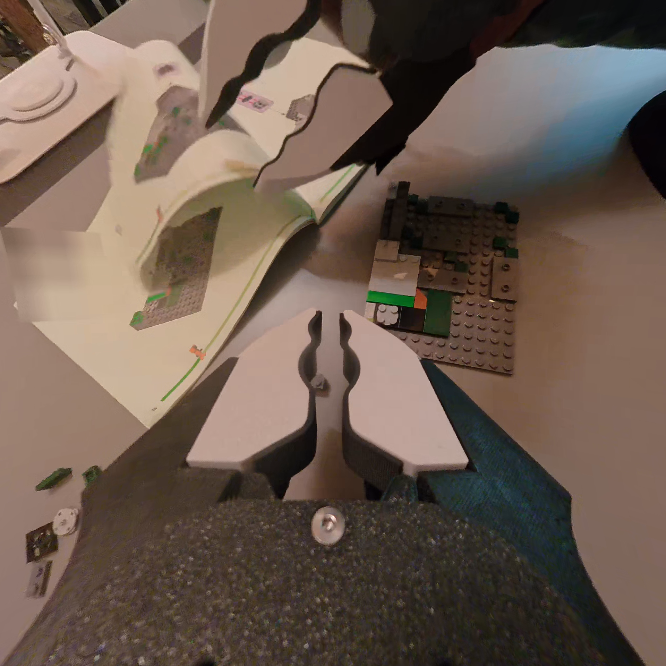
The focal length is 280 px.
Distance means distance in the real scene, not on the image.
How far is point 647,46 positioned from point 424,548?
0.973 feet

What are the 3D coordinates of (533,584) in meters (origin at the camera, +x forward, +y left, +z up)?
(0.043, -0.031, -0.039)

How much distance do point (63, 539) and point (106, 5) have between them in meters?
1.657

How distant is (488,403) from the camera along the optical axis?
0.169 meters

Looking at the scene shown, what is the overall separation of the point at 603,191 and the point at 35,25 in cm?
279.4

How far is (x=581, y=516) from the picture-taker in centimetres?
14.6

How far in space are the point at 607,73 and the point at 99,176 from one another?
1.565 feet

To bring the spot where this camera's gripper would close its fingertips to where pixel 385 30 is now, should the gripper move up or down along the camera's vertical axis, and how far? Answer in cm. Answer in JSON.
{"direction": "up", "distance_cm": 10.7}

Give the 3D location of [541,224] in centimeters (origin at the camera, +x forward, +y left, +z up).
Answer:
(20.5, -15.3, 8.0)

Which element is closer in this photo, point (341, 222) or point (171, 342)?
point (171, 342)

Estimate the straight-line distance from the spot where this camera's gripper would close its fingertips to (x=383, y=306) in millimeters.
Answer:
58

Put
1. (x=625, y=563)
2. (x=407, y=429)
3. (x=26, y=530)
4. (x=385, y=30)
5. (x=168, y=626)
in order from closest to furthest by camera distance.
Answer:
(x=168, y=626) < (x=407, y=429) < (x=385, y=30) < (x=625, y=563) < (x=26, y=530)

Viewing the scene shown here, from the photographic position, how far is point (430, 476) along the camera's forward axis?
6.2 centimetres

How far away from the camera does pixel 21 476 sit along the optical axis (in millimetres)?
183

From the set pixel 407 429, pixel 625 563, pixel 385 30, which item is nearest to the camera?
pixel 407 429

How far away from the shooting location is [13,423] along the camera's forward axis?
0.196 metres

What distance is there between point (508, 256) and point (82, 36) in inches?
22.58

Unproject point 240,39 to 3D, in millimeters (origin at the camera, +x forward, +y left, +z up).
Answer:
(123, 41, 129)

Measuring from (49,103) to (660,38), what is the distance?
0.525m

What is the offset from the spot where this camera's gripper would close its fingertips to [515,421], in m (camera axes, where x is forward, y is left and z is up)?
(0.020, -0.108, -0.061)

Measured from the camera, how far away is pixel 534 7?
0.432ft

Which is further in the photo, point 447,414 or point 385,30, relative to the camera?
point 385,30

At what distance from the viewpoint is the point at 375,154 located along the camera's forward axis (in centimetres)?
13.9

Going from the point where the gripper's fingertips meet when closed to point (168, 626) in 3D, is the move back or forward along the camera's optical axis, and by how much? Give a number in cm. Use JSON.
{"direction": "back", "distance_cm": 10.5}

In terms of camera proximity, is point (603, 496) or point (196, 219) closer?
point (603, 496)

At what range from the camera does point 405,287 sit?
19.3 cm

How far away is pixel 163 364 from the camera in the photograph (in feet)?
0.649
